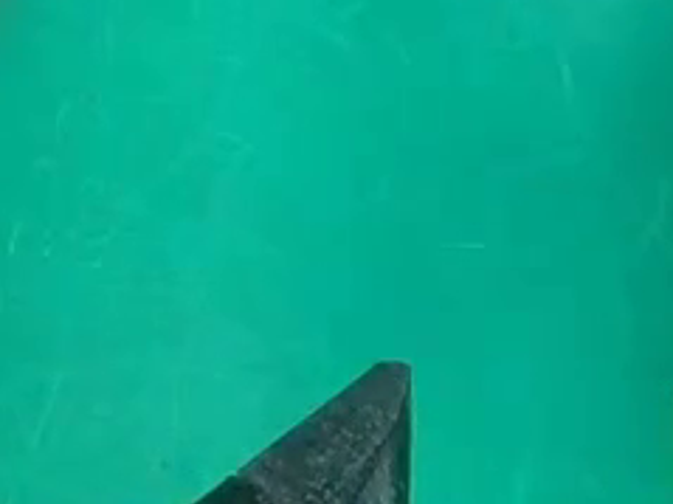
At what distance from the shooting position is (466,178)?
0.30 m

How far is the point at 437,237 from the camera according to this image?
0.945 ft

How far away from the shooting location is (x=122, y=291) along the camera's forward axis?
0.24 metres

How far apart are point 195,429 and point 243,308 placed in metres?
0.04

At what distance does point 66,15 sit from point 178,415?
0.415ft

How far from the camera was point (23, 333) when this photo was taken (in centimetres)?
23.1

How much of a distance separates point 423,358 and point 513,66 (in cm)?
13.2

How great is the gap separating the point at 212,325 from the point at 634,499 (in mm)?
135

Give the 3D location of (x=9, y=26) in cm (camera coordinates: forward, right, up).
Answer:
(27.1, -9.1, 6.4)

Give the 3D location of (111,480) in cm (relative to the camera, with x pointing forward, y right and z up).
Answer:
(22.1, -5.2, -5.3)

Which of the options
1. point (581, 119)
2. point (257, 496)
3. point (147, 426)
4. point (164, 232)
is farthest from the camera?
point (581, 119)

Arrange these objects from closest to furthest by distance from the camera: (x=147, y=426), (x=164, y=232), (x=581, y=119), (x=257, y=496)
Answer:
(x=257, y=496)
(x=147, y=426)
(x=164, y=232)
(x=581, y=119)

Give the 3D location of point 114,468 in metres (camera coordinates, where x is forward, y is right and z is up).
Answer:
(0.222, -0.051, -0.051)

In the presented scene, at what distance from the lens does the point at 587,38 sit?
0.36m

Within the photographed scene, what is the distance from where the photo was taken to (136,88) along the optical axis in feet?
0.91

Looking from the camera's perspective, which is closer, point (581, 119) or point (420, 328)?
point (420, 328)

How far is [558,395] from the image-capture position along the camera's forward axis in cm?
27.5

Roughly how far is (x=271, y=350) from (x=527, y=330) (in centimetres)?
8.4

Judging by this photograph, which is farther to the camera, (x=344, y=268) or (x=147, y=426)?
(x=344, y=268)

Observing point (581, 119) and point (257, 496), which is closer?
point (257, 496)

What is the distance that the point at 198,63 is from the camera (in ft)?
0.95

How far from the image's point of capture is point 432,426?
0.26 meters

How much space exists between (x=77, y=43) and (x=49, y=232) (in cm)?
6.4
